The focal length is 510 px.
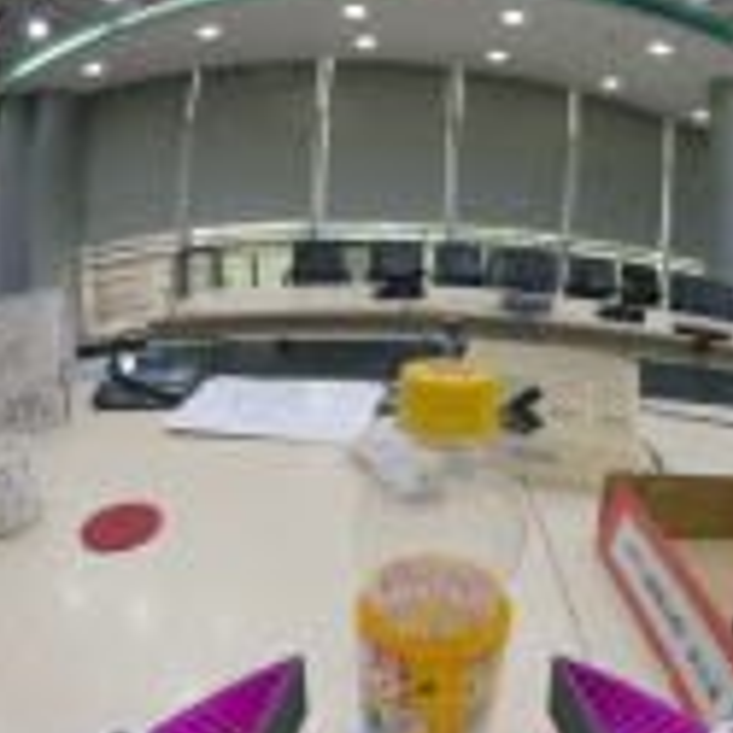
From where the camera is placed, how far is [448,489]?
146 millimetres

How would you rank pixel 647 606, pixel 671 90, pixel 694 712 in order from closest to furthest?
pixel 694 712 → pixel 647 606 → pixel 671 90

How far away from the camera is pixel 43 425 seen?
72.4cm

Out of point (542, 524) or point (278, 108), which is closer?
point (542, 524)

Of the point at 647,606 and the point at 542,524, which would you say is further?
the point at 542,524

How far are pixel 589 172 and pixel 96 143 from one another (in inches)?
220.04

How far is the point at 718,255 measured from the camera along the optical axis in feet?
12.238

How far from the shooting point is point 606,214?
549.2 centimetres

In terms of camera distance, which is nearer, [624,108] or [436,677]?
[436,677]

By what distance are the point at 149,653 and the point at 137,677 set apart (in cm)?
2.3

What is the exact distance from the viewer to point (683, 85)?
381.0cm

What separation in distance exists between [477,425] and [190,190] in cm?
559.6

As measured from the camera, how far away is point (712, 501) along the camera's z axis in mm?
400

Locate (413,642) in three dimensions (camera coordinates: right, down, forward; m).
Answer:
(0.014, 0.092, 0.155)

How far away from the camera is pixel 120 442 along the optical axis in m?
0.668

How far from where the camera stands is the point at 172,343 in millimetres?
2043

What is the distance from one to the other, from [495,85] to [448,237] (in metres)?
1.948

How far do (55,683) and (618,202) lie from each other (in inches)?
256.33

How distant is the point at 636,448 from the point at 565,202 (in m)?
5.700

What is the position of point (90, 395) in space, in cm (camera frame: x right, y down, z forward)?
(-54.0, 3.0, 89.9)

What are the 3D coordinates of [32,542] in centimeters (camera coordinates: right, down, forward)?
(-34.8, 15.3, 41.6)

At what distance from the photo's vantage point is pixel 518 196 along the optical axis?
17.703ft

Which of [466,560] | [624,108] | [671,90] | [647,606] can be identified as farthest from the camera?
[624,108]
